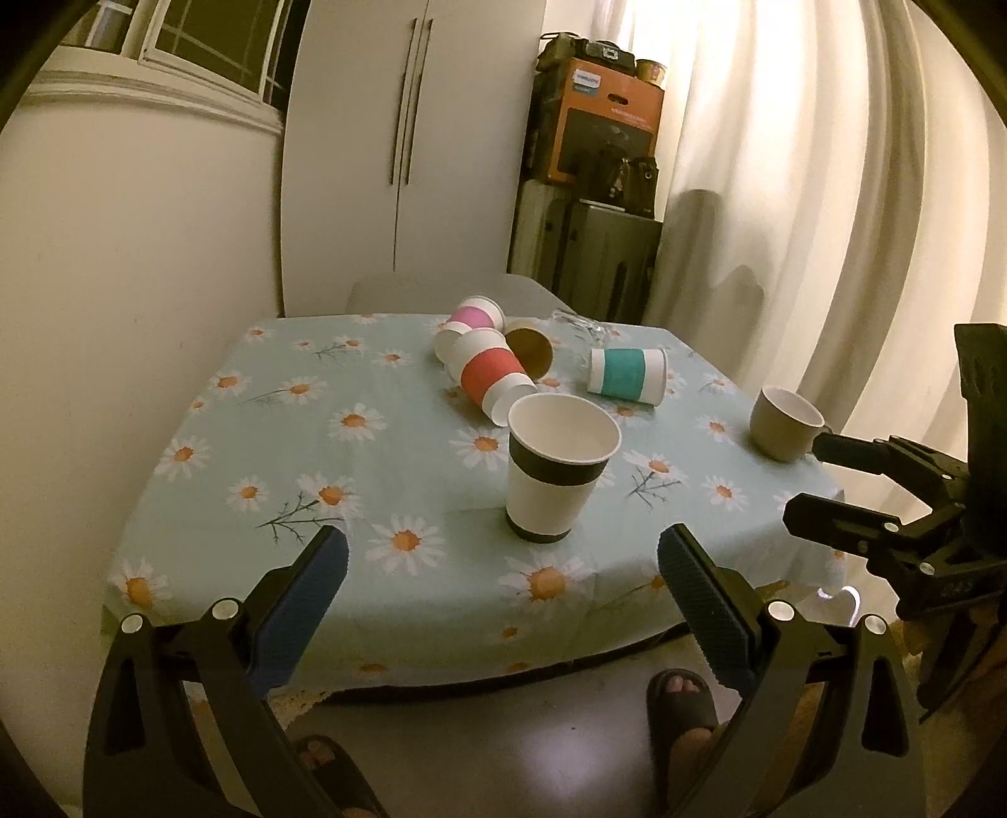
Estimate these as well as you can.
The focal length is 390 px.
Query: Going sideways from the left border of the picture to the teal-banded cup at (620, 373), would the path cross the tan mug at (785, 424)'s horizontal position?
Result: No
Query: To find the tan mug in the image after spotting the teal-banded cup, should I look right or left?
Result: Right
